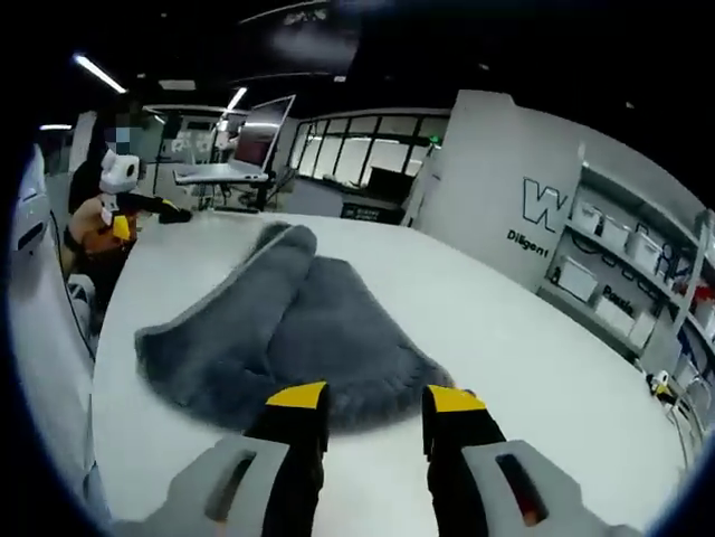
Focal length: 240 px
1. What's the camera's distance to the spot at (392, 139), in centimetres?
240.6 centimetres
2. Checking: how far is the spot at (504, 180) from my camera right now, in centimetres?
171.8 centimetres
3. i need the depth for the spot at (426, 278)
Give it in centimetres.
32.9 centimetres
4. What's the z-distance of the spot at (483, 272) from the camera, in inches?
17.0 inches
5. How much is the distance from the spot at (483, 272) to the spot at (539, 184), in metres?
1.806 metres
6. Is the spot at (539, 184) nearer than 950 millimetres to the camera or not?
no
